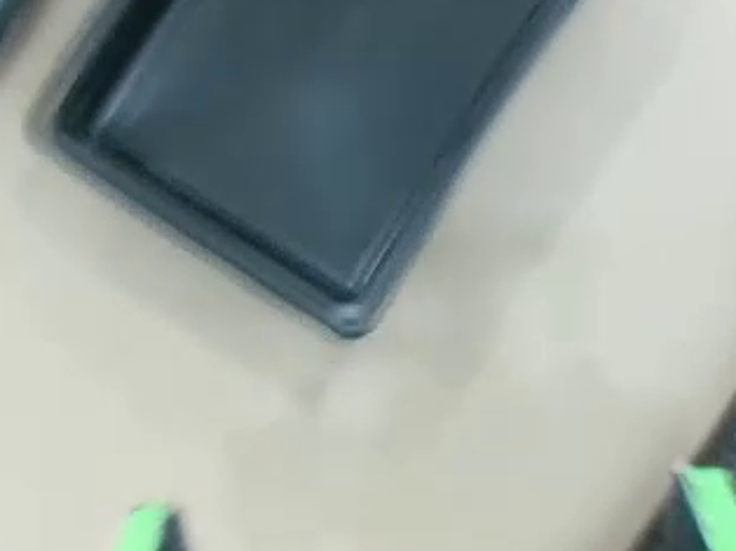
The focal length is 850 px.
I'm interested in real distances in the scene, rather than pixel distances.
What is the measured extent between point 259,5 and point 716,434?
0.228 m

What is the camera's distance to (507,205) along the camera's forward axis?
0.967 ft

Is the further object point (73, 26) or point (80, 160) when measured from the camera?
point (73, 26)

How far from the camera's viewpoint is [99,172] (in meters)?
0.277

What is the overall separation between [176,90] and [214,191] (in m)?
0.041

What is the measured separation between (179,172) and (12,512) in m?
0.148

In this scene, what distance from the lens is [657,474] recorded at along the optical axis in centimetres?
28.7

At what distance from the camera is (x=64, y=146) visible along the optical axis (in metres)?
0.276

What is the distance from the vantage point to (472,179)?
0.296 meters

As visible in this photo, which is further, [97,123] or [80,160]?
[97,123]

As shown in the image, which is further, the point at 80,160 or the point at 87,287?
the point at 87,287

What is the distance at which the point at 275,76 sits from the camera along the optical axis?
0.985ft

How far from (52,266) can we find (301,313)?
0.106 meters

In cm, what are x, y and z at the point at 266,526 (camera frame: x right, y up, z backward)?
(-3.8, -9.0, -29.8)

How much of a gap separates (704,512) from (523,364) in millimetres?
176

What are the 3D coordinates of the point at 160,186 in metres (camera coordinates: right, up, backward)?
(-0.072, 0.031, -0.288)

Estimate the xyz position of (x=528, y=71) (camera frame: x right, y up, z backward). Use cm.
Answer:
(5.7, 7.4, -29.6)

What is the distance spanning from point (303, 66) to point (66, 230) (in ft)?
0.352

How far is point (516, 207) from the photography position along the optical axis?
0.966 feet

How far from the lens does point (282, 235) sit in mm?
297

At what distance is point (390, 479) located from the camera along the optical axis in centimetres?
29.5
